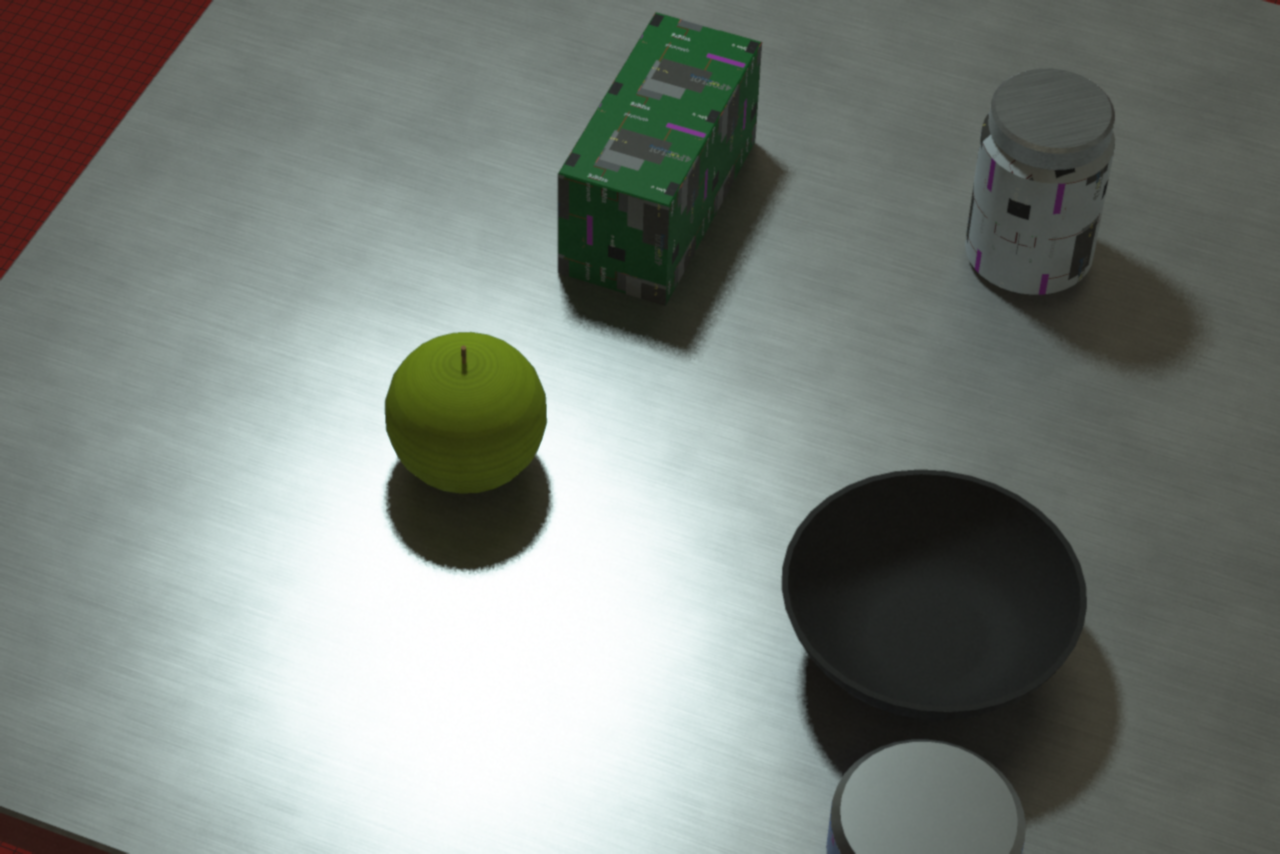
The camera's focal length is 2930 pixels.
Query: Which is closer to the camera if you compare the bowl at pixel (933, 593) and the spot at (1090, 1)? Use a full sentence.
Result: The nearer to the camera, of the bowl at pixel (933, 593) and the spot at (1090, 1), is the bowl at pixel (933, 593).
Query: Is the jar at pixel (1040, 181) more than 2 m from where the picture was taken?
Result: No
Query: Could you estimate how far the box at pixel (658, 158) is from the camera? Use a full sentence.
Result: The box at pixel (658, 158) appears at a camera distance of 1.48 m.
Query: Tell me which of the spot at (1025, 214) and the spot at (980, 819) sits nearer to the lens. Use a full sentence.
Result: Looking at the spot at (1025, 214) and the spot at (980, 819), the camera sits closer to the spot at (980, 819).
